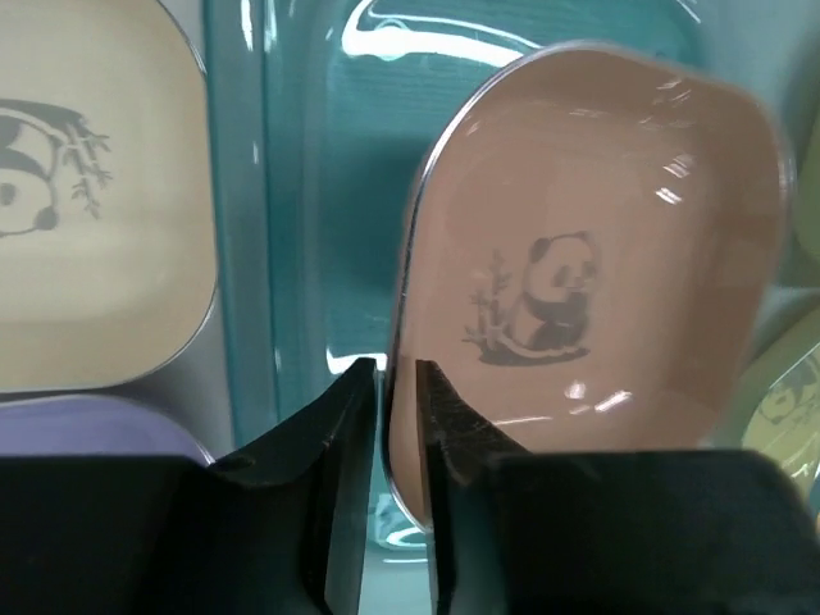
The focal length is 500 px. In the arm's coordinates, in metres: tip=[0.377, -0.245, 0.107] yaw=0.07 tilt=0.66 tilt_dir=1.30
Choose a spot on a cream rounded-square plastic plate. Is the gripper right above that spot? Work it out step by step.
Cream rounded-square plastic plate: pixel (109, 259)
Where the gripper would land: (354, 301)
Error right in the picture ≈ -0.099 m
Error up in the picture ≈ 0.024 m
Picture right, in the arm's axes = (cos(yaw), sin(yaw)) = (cos(0.07), sin(0.07)) = (0.998, 0.070)
Picture up, in the arm's axes = (-sin(yaw), cos(yaw)) = (-0.070, 0.998)
Move = error right × picture right + error up × picture up = -0.099 × (0.998, 0.070) + 0.024 × (-0.070, 0.998) = (-0.100, 0.017) m
New position = tip + move = (0.377, -0.245) + (-0.100, 0.017) = (0.277, -0.228) m
Distance to move = √((-0.100)² + 0.017²) = 0.101 m
Lined up (within 0.02 m)? 0.101 ≥ 0.02, so no
